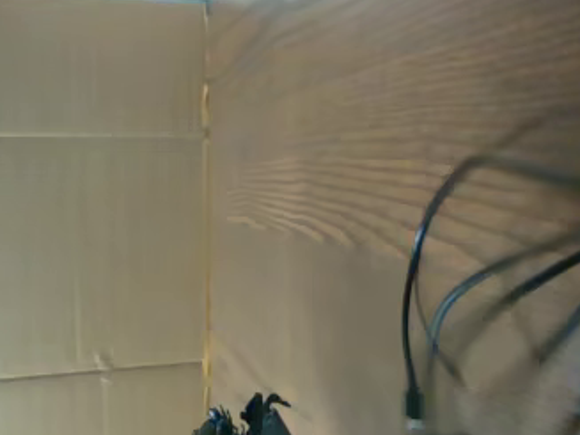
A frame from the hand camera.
Camera-wise, the spot at (0, 265) or the spot at (524, 419), which is closer?
The spot at (524, 419)

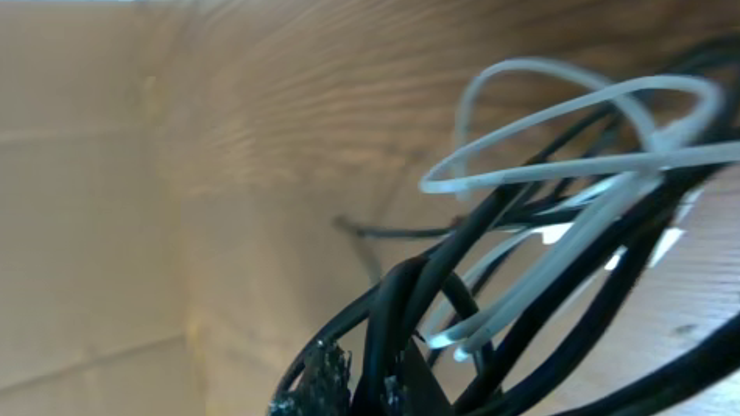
Camera-wise, the spot at (541, 126) or the spot at (706, 220), which is closer?
The spot at (706, 220)

